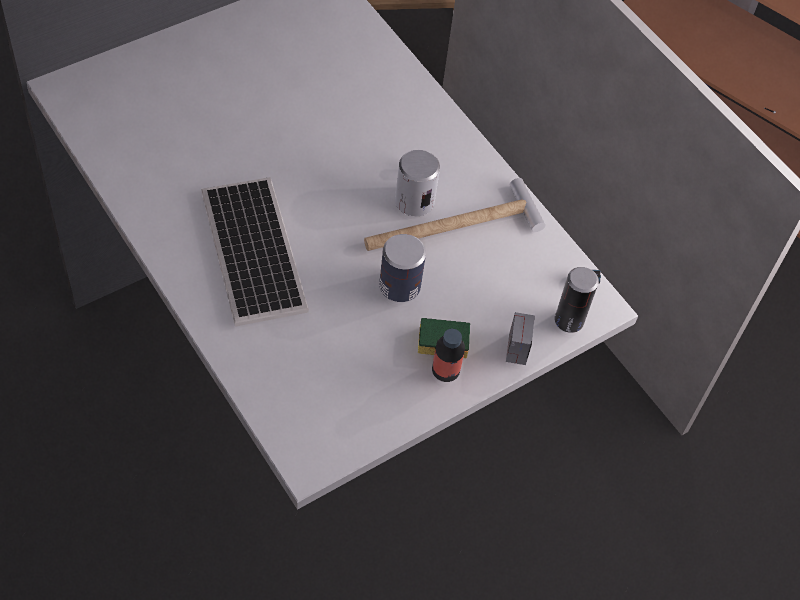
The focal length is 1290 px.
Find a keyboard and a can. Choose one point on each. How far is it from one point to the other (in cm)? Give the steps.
Keyboard: pixel (254, 252), depth ≈ 228.9 cm
Can: pixel (402, 267), depth ≈ 218.0 cm
Gap across the image ≈ 26.4 cm
Depth gap = 228.9 − 218.0 = 10.9 cm
Distance = √(gap across the image² + depth gap²) = √(26.4² + 10.9²) = 28.6 cm
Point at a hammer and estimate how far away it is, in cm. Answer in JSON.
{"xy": [471, 218], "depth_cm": 235.6}
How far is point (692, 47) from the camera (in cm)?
334.7
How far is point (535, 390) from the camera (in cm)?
311.2
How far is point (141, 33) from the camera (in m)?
2.57
